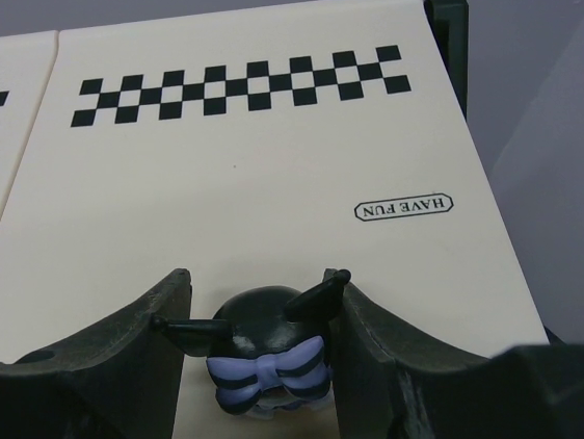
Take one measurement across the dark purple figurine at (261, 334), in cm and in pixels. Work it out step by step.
True span ≈ 3.6 cm
Edges: (252, 289), (278, 408)
Apparent span = √((278 − 252)² + (408 − 289)²) = 122 px
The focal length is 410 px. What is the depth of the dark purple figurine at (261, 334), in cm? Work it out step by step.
Distance = focal length × true span ÷ apparent span = 410 × 3.6 ÷ 122 = 12.1 cm
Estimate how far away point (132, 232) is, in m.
0.185
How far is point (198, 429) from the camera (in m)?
0.140
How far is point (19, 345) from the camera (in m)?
0.162
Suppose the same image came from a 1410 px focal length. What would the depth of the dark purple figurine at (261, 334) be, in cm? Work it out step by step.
Distance = focal length × true span ÷ apparent span = 1410 × 3.6 ÷ 122 = 41.6 cm
